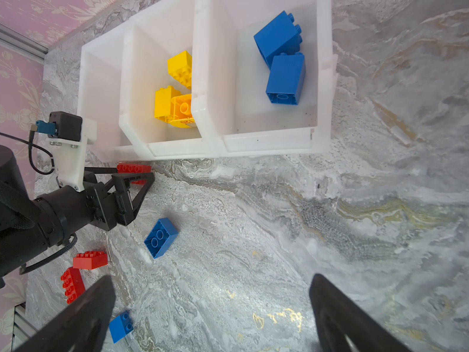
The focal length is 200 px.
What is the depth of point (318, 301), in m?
0.086
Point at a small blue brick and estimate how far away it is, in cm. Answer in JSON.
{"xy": [286, 79], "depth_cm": 20.9}
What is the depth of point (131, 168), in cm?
34.2
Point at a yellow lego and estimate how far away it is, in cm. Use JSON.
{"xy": [164, 93], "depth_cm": 29.4}
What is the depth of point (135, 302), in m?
0.344
